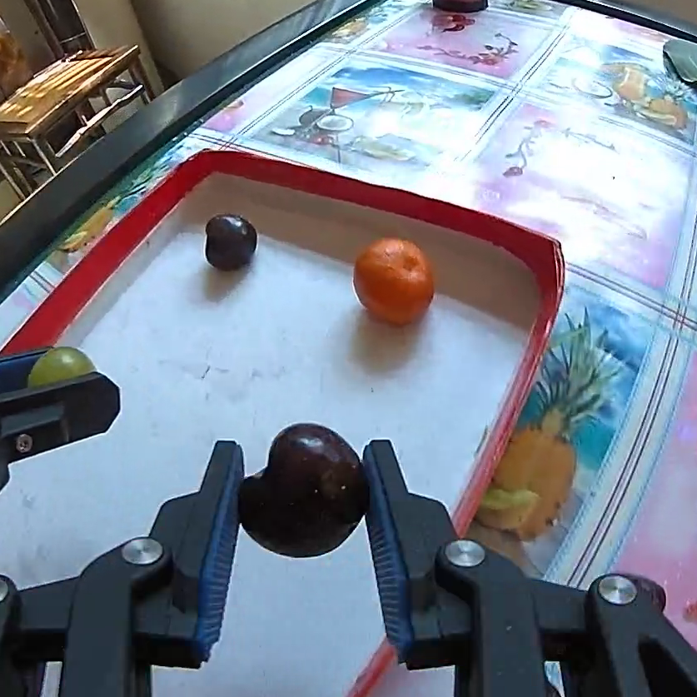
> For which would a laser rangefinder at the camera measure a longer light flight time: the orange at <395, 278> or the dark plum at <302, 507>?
The orange
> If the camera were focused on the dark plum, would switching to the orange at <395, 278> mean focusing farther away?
Yes
